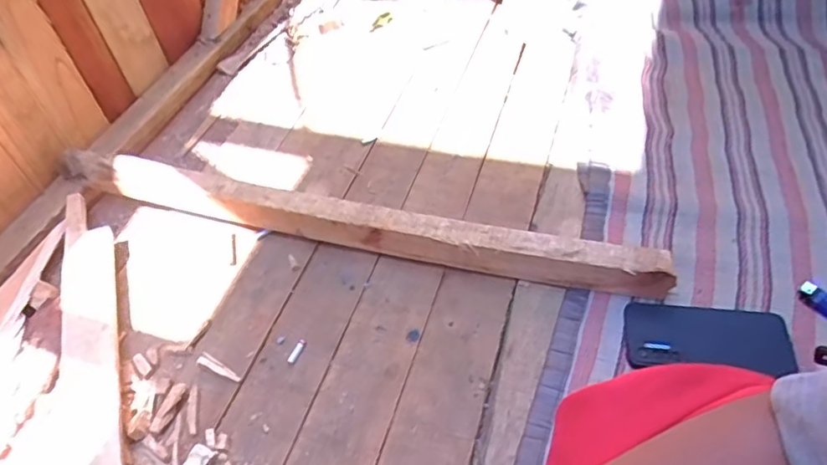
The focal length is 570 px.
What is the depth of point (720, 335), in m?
0.585
